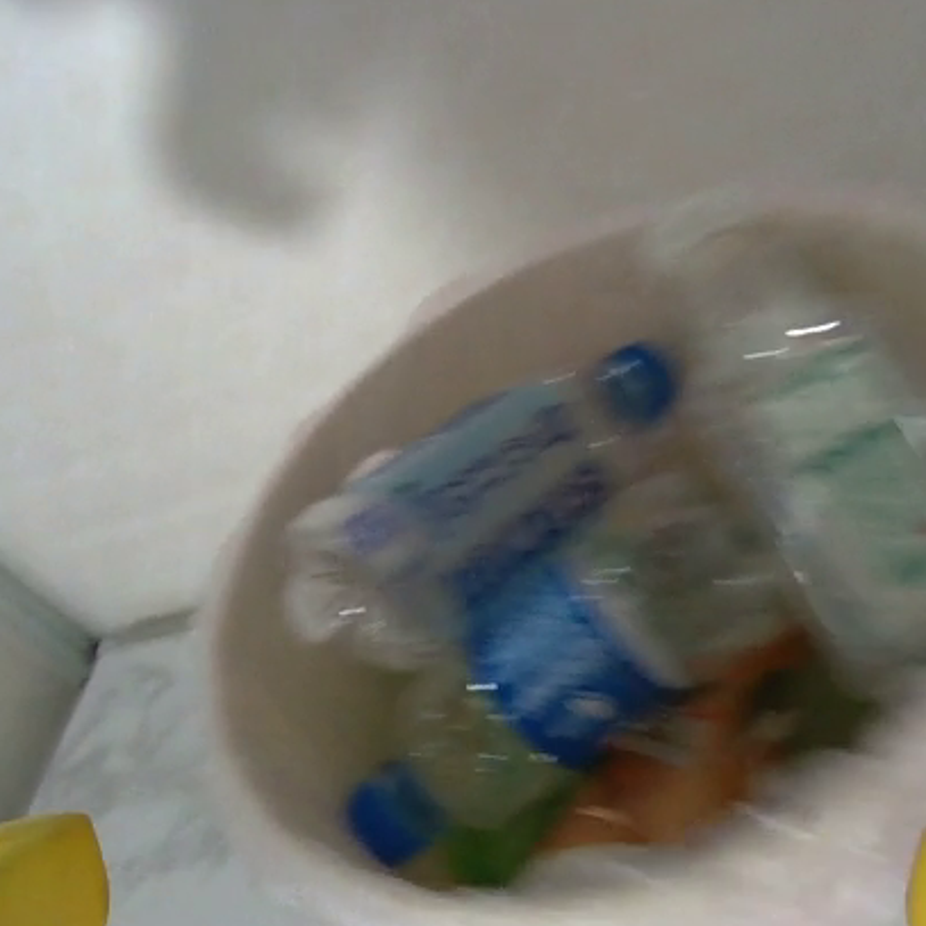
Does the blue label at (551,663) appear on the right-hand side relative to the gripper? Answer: yes
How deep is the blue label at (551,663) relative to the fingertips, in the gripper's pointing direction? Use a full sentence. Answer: Measured along the approach axis, the fingertips are short of the blue label at (551,663) by 15.4 cm.
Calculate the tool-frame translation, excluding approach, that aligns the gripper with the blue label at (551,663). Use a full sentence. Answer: The in-plane displacement from the gripper axis to the blue label at (551,663) amounts to 1.2 cm to the right and 7.6 cm down.
